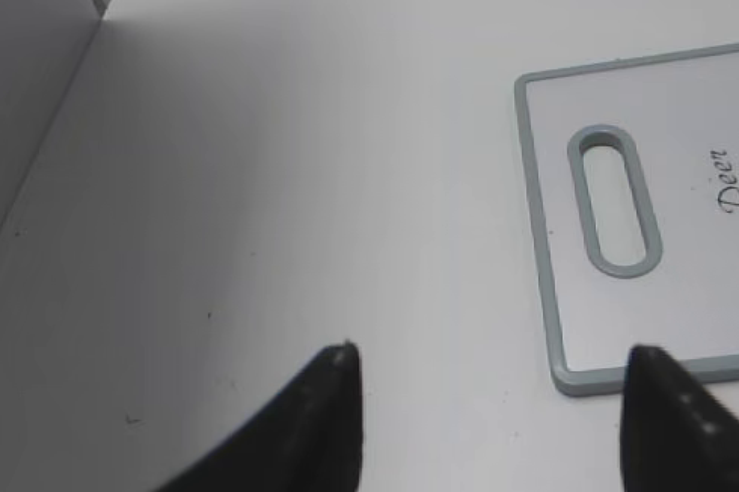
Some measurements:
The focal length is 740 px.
| sideways offset of the board at [594, 364] from fingertips | 5 centimeters to the right. |
| the board at [594, 364] distance along gripper axis | 20 centimeters. |
